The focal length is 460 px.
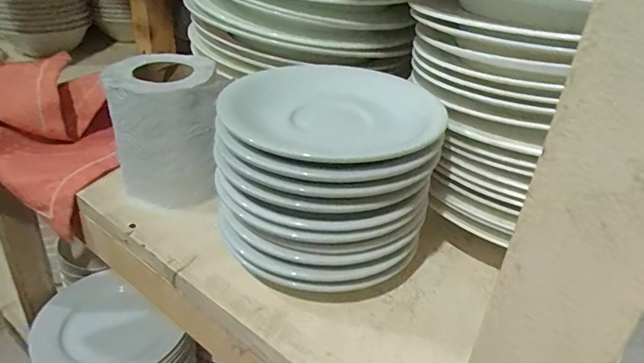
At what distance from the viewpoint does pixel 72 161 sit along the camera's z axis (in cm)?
41.5

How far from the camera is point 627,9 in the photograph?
10.4 cm

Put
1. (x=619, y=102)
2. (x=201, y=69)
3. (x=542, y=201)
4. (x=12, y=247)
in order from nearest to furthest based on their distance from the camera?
(x=619, y=102), (x=542, y=201), (x=201, y=69), (x=12, y=247)

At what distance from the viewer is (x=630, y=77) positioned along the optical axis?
10.9 cm

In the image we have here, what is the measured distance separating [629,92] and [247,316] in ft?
0.758

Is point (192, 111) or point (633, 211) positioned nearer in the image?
point (633, 211)

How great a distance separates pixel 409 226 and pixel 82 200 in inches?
10.26

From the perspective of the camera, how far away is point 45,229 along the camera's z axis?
0.765m

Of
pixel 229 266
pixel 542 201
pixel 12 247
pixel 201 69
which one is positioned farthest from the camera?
pixel 12 247

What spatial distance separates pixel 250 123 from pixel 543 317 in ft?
0.600

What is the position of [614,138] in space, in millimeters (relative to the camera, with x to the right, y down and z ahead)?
(73, -11, 115)

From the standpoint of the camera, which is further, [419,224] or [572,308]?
[419,224]

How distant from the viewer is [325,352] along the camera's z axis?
262mm

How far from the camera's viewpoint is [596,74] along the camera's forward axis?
0.370ft

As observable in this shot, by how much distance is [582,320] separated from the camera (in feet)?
0.455

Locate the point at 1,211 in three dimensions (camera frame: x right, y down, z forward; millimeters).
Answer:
(-392, 37, 564)

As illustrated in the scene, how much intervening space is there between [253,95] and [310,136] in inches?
2.07

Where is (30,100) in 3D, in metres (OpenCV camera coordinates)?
(-0.285, -0.079, 0.450)

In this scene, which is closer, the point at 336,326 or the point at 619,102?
the point at 619,102

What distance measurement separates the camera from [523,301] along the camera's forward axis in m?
0.148

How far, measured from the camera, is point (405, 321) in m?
0.287

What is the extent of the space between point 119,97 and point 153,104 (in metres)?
0.024

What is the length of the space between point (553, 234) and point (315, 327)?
0.174m
